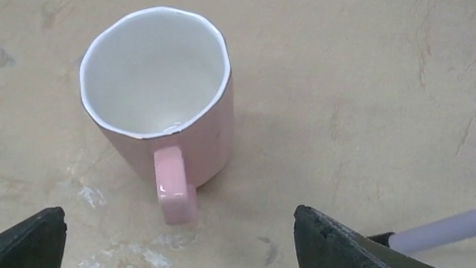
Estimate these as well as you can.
1. If the photo were rotated 90 degrees clockwise, which would be further left: the cream mug or the handle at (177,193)?
the handle
2. Scrolling through this picture from its upper end, which of the handle or the cream mug do you come across first?
the cream mug
